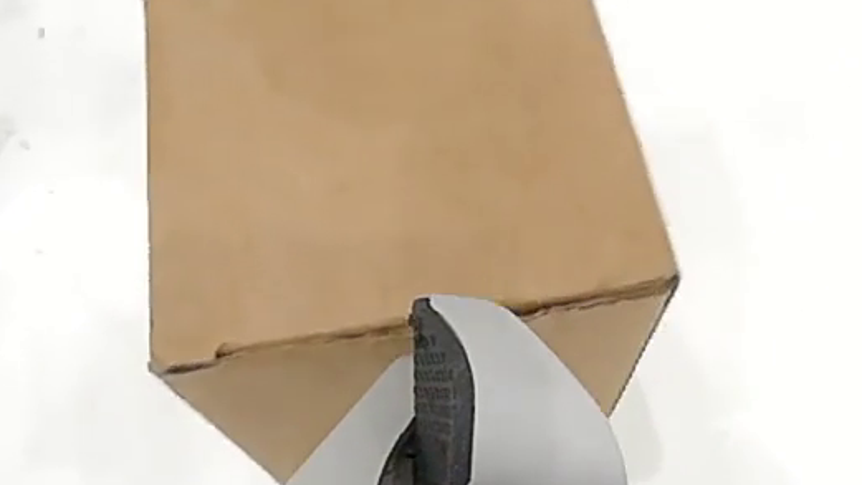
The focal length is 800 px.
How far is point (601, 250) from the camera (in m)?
0.120
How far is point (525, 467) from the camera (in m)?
0.092
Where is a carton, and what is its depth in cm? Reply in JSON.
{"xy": [396, 151], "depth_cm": 13.1}
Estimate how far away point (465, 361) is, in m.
0.101
